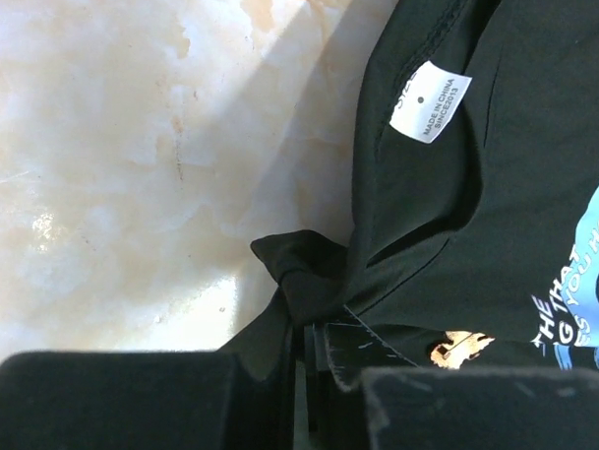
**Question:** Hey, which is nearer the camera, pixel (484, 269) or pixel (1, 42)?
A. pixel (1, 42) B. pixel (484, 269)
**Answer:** A

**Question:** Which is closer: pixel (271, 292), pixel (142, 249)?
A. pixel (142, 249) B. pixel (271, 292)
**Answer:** A

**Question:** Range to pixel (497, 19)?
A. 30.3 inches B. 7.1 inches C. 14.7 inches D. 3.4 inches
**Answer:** B

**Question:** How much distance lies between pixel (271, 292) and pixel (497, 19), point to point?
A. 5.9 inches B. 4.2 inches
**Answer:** A

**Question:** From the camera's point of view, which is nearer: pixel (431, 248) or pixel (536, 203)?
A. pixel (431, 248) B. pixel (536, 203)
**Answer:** A

